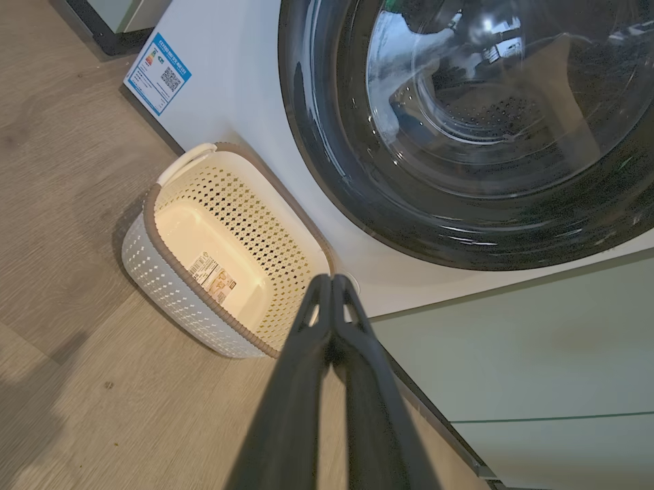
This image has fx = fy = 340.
Determine whether the spot at pixel (347, 154) is located at a distance greater than 80 centimetres from the camera. -> No
From where this photo was taken, how far away is the spot at pixel (554, 473)? Measure in cm. Digits only. -> 83.8
What distance is the spot at pixel (416, 393) from the camera at? Measure in cm. Digits only. -> 83.6
